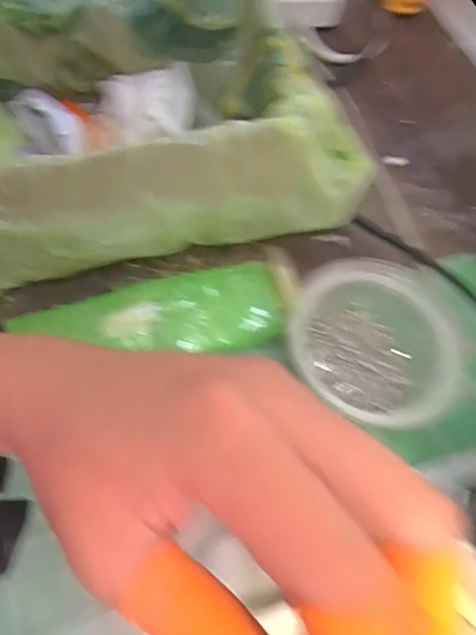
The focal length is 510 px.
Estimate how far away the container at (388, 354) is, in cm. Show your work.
Opposite edges: (287, 344), (466, 344)
Physical span ≈ 11.0 cm
Span in the image = 466 - 287 = 179 px
Distance from the camera = focal length × physical span / span in the image = 510 × 11.0 / 179 = 31.3 cm
